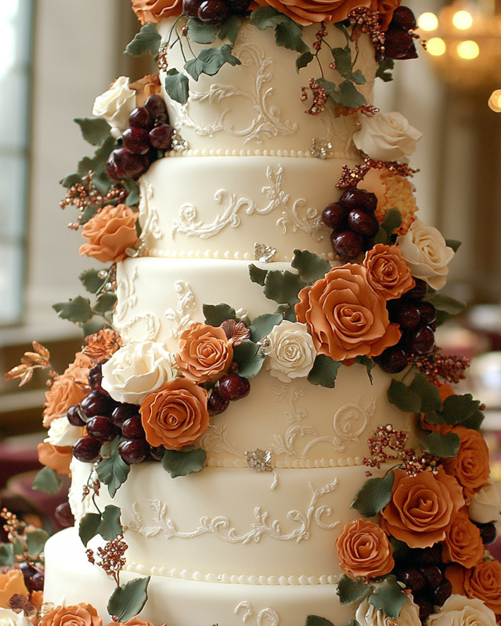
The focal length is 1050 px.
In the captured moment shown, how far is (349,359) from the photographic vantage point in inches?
80.6

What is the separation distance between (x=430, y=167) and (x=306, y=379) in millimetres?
14885

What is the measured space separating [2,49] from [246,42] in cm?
593

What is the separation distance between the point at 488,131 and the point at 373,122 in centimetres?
1618

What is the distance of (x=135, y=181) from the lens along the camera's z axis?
2378 millimetres

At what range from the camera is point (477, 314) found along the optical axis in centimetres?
1543

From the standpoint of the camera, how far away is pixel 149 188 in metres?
2.30

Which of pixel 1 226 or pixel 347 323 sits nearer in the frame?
pixel 347 323

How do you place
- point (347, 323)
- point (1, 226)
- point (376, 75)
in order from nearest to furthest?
point (347, 323)
point (376, 75)
point (1, 226)

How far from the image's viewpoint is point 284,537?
6.68 feet

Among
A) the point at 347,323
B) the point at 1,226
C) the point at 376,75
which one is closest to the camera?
the point at 347,323

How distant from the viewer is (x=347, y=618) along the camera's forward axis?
6.70 feet

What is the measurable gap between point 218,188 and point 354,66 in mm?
411

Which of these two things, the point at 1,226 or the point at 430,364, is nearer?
the point at 430,364

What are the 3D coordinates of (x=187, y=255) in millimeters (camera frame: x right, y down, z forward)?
(-133, -122, 2222)

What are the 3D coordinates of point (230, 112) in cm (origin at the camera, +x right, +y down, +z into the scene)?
(-4, -42, 220)

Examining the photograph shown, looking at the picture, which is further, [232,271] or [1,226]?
[1,226]

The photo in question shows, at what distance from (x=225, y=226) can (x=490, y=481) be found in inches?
31.2

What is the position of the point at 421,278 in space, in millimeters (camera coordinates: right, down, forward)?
(356, -71, 2173)

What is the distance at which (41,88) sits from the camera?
7926 millimetres

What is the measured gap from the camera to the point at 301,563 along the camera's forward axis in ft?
6.70

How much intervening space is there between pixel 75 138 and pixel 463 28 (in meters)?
5.60

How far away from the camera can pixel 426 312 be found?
2.15 m
